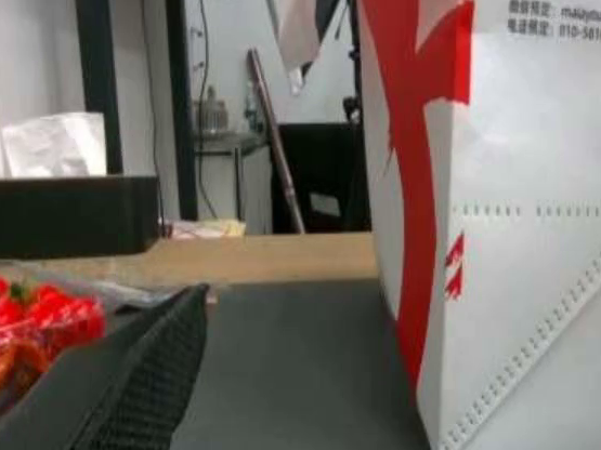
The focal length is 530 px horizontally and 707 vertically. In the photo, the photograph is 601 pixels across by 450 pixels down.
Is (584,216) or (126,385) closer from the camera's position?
(126,385)

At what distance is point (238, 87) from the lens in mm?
2672

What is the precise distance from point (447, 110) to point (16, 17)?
836 millimetres

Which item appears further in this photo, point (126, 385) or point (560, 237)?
point (560, 237)

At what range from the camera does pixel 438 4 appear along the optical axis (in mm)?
228

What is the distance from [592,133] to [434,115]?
0.223 feet

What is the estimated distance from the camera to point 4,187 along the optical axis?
0.71 meters

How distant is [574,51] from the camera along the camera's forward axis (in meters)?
0.21

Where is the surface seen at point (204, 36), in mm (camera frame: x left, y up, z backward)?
(425, 637, -2517)

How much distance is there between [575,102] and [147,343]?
0.19 m

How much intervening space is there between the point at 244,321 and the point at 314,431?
0.604ft

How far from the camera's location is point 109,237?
2.377 ft

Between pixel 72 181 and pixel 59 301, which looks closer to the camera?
pixel 59 301

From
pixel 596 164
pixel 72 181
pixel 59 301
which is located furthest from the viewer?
pixel 72 181

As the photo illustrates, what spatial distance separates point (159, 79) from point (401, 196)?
1080mm

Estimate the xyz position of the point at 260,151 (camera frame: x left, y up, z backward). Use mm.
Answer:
(174, 245, -2467)

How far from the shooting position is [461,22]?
0.21 m

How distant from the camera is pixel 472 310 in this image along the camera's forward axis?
0.22m

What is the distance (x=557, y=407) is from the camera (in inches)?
8.62

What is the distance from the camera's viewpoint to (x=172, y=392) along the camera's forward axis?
10.7cm

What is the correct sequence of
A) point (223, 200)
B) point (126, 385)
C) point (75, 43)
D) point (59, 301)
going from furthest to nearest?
point (223, 200) → point (75, 43) → point (59, 301) → point (126, 385)

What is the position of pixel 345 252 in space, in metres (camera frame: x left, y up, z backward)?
(-0.060, -0.027, -0.680)

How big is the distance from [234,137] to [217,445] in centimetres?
165.0
